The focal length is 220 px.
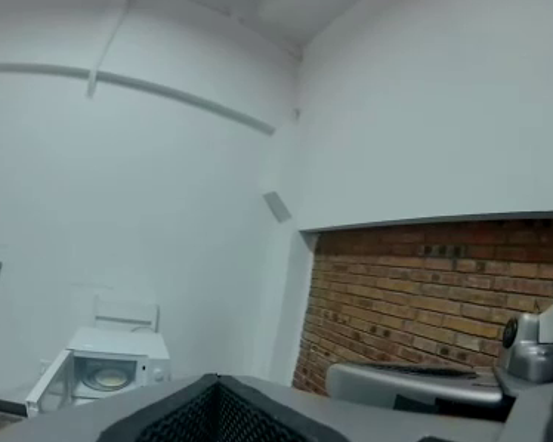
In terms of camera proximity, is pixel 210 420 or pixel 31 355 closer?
pixel 210 420

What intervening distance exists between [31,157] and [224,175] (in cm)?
112.1

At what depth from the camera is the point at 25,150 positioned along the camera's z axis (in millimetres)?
716

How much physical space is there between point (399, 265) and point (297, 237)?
64.0 centimetres

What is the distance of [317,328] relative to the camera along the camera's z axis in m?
1.334

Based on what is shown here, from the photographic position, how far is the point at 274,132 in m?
1.652

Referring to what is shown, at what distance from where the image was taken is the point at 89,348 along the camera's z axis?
579 mm

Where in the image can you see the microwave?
(113,361)

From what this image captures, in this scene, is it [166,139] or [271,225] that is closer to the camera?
[166,139]

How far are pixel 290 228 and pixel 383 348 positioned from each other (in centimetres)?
88.3

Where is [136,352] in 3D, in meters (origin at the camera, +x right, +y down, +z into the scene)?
(-0.558, 0.536, 0.687)

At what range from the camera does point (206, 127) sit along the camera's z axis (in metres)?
1.366

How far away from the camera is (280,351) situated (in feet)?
4.397

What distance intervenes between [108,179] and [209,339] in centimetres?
111.4

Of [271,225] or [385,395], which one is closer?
[385,395]

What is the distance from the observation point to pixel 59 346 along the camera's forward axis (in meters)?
0.677

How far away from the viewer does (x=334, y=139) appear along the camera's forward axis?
1.461 meters

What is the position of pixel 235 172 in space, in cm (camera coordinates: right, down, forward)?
(-25.3, -32.1, 145.0)
